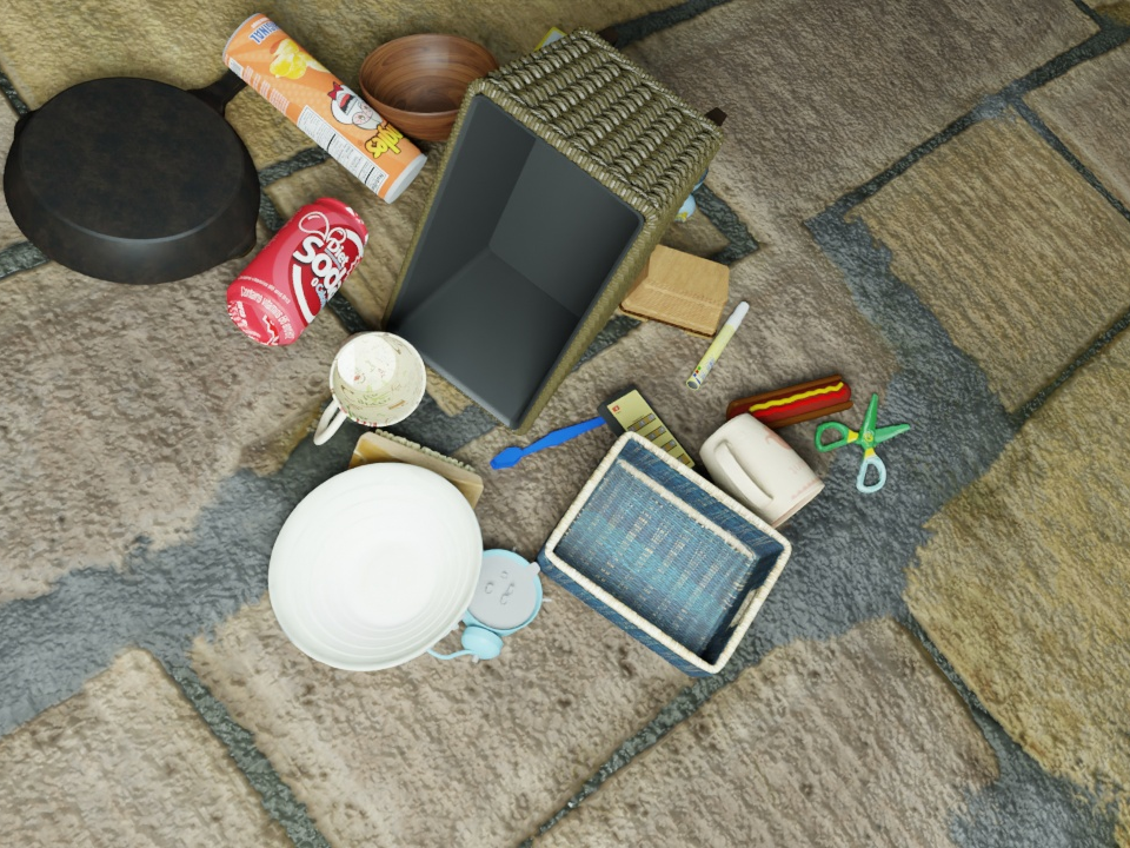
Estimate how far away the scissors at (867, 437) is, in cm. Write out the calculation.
Edge pixels: (820, 424), (883, 485)
True span across the line of sight ≈ 9.5 cm
Span in the image = √((883 − 820)² + (485 − 424)²) = 88 px
Focal length ≈ 1080 px
Distance from the camera = focal length × true span ÷ span in the image = 1080 × 9.5 ÷ 88 = 116.6 cm
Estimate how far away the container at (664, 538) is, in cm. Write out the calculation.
Edge pixels: (578, 494), (755, 617)
True span across the line of sight ≈ 19.4 cm
Span in the image = √((755 − 578)² + (617 − 494)²) = 216 px
Distance from the camera = focal length × true span ÷ span in the image = 1080 × 19.4 ÷ 216 = 97.0 cm
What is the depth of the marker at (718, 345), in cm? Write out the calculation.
Edge pixels: (746, 301), (690, 388)
True span across the line of sight ≈ 11.0 cm
Span in the image = √((746 − 690)² + (388 − 301)²) = 103 px
Distance from the camera = focal length × true span ÷ span in the image = 1080 × 11.0 ÷ 103 = 115.3 cm
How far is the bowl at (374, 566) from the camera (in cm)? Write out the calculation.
Edge pixels: (268, 569), (480, 569)
True span across the line of sight ≈ 17.6 cm
Span in the image = 480 − 268 = 212 px
Distance from the camera = focal length × true span ÷ span in the image = 1080 × 17.6 ÷ 212 = 89.7 cm
